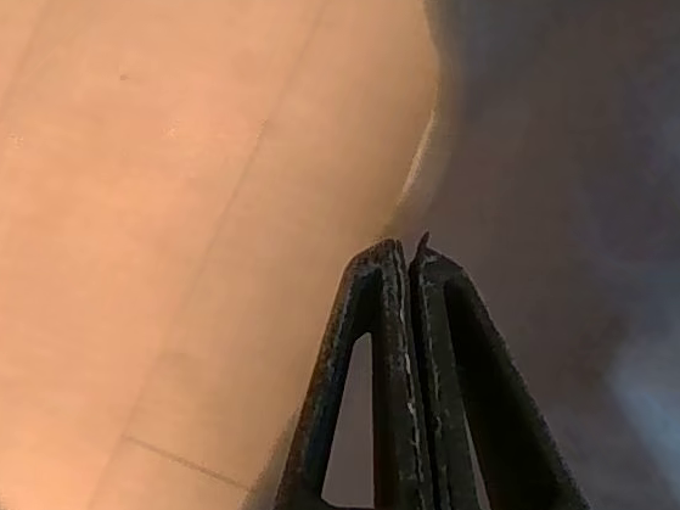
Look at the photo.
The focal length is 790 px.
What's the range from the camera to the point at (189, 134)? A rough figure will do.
73 cm.

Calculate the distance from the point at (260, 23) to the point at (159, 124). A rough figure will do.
13 cm.

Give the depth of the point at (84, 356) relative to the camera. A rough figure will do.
71 cm.

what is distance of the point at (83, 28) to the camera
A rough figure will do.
72 cm.

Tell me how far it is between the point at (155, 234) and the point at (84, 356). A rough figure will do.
13 cm.

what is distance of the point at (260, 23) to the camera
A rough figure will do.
74 cm.

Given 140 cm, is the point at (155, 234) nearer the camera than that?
Yes.

